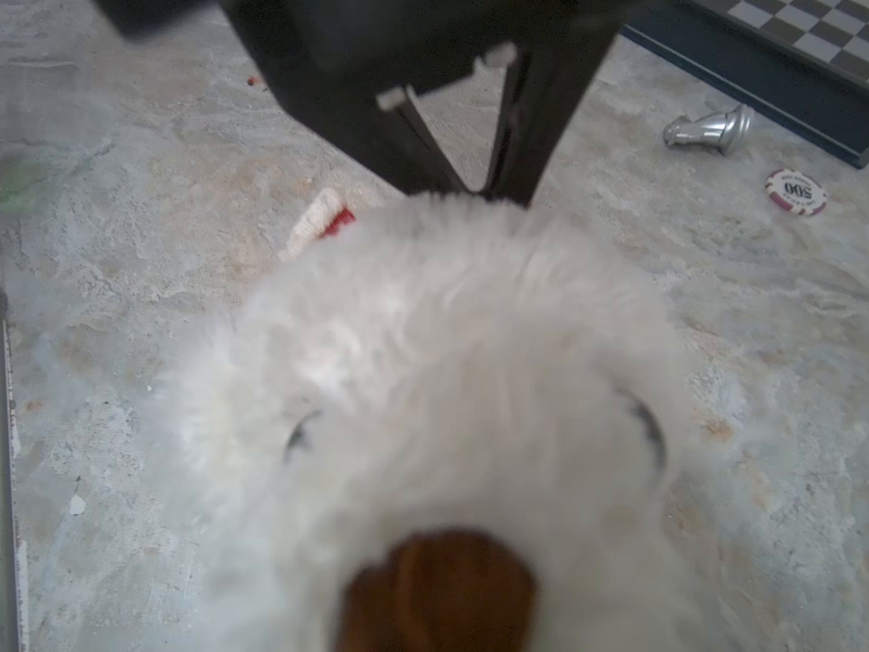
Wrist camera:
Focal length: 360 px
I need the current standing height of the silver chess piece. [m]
Its top is 0.027 meters up.

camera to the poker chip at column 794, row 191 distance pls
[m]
It's 0.264 meters away.

